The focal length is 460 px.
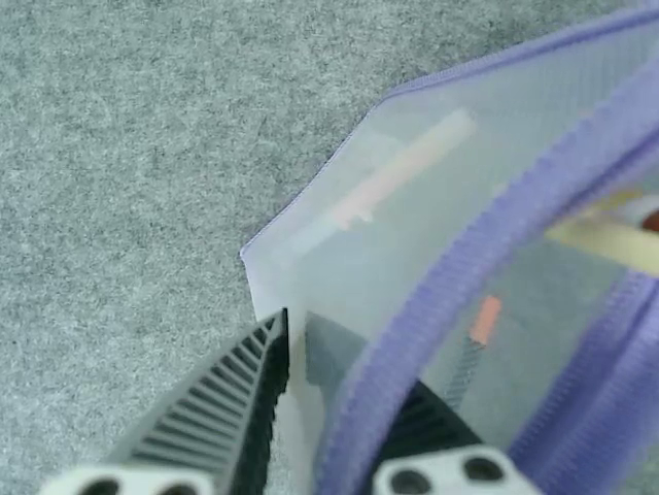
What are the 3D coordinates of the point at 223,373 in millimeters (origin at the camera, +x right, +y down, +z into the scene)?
(-22, 27, 102)

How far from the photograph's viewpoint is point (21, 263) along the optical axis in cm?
28.3

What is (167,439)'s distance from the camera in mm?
82

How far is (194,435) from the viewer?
84mm

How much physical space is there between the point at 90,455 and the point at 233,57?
25.0cm

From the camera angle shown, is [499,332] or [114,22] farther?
[114,22]

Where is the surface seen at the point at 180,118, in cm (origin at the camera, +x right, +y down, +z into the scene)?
(-8.8, -7.8, 28.0)

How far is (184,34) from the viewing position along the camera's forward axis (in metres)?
0.282

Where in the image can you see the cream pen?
[608, 242]

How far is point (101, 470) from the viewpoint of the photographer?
72 mm

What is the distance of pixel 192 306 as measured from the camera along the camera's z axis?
0.274 metres

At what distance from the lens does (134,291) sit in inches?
10.91

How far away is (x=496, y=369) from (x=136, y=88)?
0.262 metres

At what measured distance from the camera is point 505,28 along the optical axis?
0.269m

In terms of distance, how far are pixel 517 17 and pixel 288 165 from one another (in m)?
0.157

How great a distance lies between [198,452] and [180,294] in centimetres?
20.5

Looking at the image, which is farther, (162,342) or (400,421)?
(162,342)

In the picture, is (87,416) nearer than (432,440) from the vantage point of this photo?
No
